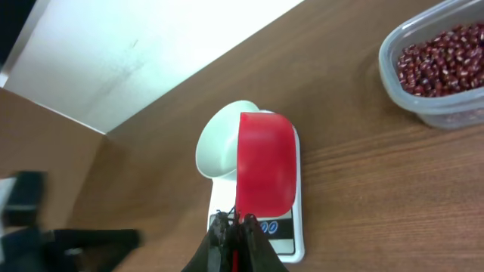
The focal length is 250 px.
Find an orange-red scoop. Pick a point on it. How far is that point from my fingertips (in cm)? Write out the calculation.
Where the fingertips would meet: at (239, 225), depth ≈ 9.5 cm
Orange-red scoop: at (266, 146), depth ≈ 10.8 cm
Forward = object depth - fingertip depth = 10.8 - 9.5 = 1.3 cm
Right of the fingertips ≈ 1.2 cm
Down from the fingertips ≈ -3.0 cm
Total distance = √(forward² + right² + down²) = √(1.3² + 1.2² + (-3.0)²) = 3.5 cm
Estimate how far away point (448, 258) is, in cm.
20.5
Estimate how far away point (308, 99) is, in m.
0.393
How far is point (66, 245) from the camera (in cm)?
21.6
